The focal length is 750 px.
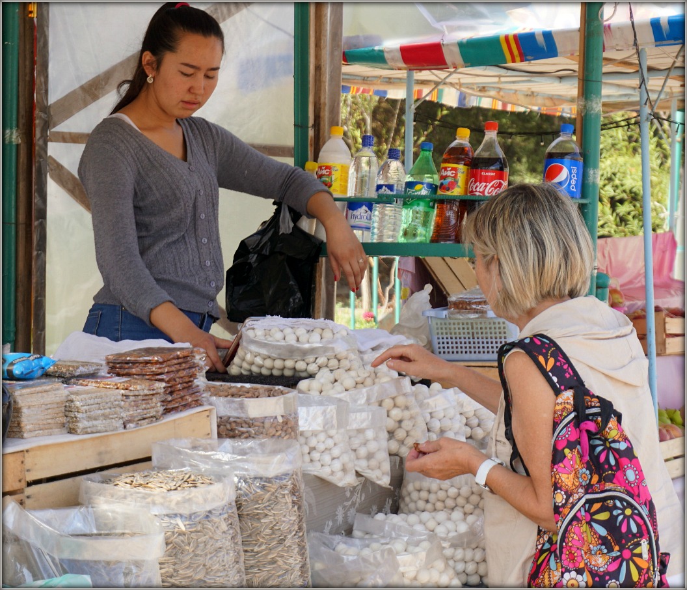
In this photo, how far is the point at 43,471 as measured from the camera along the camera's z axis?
1.22 meters

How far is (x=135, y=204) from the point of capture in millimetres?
2242

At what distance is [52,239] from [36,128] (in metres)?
0.47

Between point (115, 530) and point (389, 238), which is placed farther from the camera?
point (389, 238)

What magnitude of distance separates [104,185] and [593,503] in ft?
5.07

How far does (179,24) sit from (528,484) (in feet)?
5.33

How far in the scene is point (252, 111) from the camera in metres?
3.55

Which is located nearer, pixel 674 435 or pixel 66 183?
pixel 66 183

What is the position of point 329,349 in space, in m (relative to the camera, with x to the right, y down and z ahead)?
(-0.04, 0.14, 1.97)

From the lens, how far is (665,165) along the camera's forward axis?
1266 cm

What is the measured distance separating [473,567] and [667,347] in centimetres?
360

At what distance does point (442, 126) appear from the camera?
468 inches

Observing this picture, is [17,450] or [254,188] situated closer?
[17,450]

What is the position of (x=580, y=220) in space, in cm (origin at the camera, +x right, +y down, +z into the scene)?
(49, -15, 157)

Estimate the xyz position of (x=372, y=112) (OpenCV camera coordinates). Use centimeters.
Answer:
(49, -308, 1277)

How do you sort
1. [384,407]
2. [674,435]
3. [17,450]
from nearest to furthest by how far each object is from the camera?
[17,450]
[384,407]
[674,435]

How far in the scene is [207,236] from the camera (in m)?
2.38

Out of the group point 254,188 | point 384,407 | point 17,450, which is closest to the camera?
point 17,450

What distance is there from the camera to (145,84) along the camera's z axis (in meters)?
2.34

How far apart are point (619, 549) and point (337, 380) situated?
792mm

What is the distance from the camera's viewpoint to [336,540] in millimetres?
1687

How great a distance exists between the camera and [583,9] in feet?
9.50

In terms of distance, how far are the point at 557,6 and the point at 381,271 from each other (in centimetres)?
807
